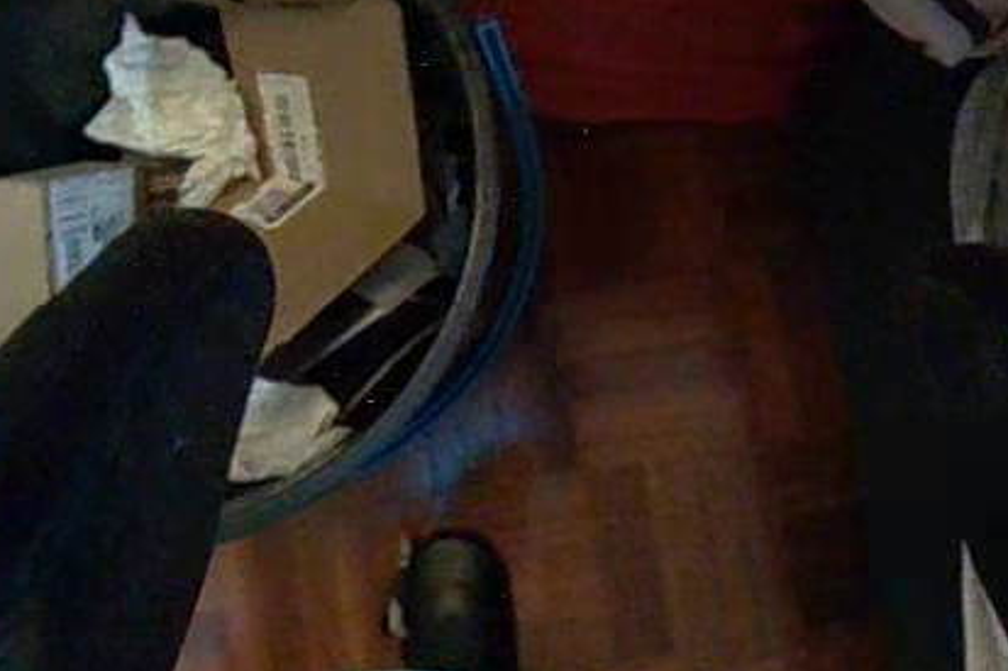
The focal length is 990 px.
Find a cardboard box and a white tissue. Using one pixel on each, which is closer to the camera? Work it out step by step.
Cardboard box: at (316, 32), depth: about 48.9 cm
White tissue: at (174, 106), depth: about 54.2 cm
Comparison: 48.9 < 54.2
Answer: cardboard box
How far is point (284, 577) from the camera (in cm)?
63.7
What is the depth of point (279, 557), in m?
0.64
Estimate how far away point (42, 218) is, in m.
0.45
